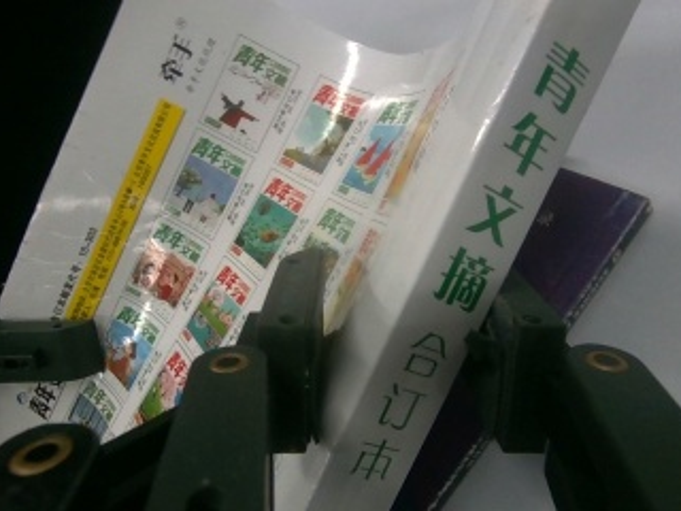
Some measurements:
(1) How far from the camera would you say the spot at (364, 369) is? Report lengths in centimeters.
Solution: 8.2 centimeters or so.
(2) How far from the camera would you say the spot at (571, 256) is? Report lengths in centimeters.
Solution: 11.8 centimeters or so.
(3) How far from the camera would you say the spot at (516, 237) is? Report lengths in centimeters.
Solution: 8.3 centimeters or so.
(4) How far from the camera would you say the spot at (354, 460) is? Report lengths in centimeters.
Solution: 8.3 centimeters or so.
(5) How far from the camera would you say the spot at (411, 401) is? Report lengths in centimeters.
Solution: 8.4 centimeters or so.
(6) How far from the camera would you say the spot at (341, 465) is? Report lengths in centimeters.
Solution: 8.2 centimeters or so.
